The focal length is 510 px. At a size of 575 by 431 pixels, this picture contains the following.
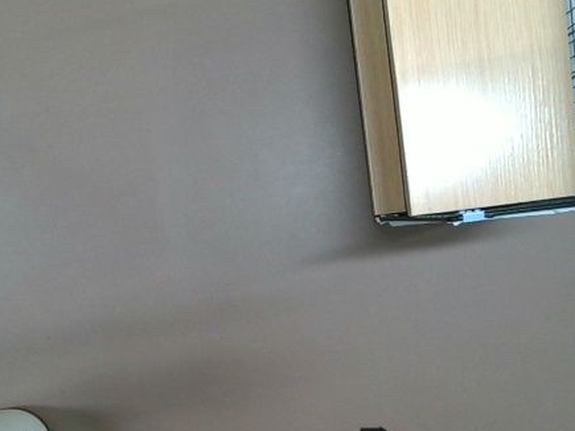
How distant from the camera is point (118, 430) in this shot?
606mm

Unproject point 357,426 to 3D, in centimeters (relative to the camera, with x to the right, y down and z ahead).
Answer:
(8.7, 26.2, 62.2)

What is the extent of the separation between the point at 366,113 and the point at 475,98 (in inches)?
6.12

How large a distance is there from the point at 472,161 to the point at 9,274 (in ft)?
1.77

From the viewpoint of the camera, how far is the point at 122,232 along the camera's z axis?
2.001ft

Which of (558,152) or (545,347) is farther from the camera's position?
(545,347)

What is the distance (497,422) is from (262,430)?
0.29 metres

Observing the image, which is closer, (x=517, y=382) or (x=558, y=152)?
(x=558, y=152)

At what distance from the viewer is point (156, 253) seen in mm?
612

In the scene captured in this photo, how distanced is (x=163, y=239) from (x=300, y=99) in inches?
9.31

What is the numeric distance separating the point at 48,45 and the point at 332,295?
0.46m

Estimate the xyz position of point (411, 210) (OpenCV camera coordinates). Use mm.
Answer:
(111, -3, 472)

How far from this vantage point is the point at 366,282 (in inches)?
24.61

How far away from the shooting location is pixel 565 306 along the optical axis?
637mm

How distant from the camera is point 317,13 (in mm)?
626

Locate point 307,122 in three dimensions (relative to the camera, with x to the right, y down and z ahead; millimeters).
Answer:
(23, -111, 623)

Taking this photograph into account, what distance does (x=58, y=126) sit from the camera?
608mm

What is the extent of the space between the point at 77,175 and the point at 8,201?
9.3 centimetres

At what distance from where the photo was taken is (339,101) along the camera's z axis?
62.6cm

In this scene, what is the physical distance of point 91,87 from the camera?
61.0 cm

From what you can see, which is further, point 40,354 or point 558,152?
point 40,354
